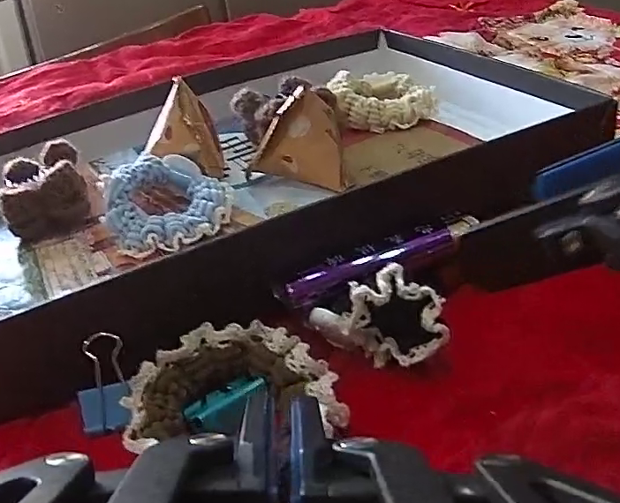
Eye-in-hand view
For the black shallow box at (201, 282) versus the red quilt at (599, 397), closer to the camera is the red quilt.
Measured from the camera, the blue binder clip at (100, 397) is 21 centimeters away.
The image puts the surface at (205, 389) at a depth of 21 centimeters.
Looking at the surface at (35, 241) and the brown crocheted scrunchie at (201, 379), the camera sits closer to the brown crocheted scrunchie at (201, 379).
